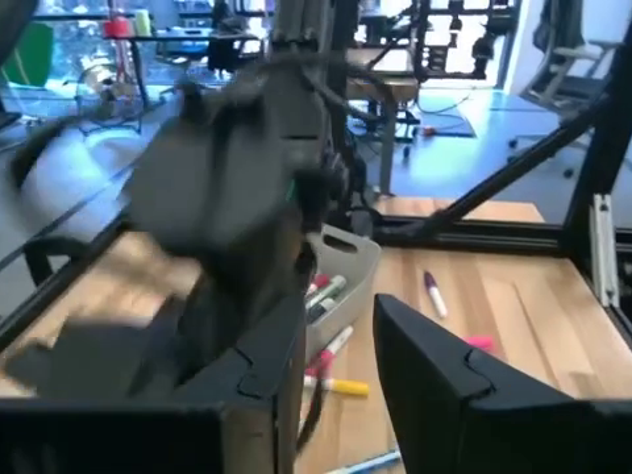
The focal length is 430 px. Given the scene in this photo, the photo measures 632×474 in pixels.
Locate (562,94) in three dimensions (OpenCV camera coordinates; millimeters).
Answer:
(1661, -962, 2911)

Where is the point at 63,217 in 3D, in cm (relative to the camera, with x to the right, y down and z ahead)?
(-154.7, -11.7, 255.6)

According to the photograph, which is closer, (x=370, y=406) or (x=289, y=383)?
(x=289, y=383)

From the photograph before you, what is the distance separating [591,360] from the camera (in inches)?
19.00

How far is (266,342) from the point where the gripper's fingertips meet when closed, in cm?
3.7

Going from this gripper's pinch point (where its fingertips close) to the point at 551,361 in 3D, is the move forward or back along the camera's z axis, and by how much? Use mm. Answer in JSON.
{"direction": "forward", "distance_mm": 371}

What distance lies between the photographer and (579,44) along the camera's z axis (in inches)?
109.25

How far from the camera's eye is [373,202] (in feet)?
2.55

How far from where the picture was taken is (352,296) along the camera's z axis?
508 millimetres

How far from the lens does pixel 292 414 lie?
0.08 m

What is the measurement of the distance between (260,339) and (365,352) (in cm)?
43.8

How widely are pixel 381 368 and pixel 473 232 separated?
64.3cm

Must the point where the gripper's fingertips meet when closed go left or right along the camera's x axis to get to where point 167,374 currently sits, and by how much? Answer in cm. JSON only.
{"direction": "left", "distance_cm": 6.4}

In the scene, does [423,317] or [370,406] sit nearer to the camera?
[423,317]

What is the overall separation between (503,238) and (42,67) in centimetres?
502.5

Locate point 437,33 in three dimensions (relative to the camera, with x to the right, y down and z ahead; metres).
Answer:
(0.603, -1.010, 2.136)

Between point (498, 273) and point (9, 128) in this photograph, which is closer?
point (498, 273)

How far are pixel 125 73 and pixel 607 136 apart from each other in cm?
461.7

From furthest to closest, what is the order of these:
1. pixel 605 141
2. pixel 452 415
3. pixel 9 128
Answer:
pixel 9 128 → pixel 605 141 → pixel 452 415

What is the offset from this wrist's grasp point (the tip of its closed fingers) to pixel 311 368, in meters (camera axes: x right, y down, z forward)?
(-0.012, 0.126, 0.365)

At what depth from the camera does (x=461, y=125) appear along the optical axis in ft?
11.86

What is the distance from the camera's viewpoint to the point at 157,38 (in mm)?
4079

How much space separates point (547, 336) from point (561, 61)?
2.98 m

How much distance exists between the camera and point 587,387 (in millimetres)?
450

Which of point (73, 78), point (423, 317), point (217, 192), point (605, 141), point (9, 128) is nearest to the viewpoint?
point (423, 317)

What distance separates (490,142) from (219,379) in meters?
3.70

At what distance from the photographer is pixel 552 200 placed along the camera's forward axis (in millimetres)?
2612
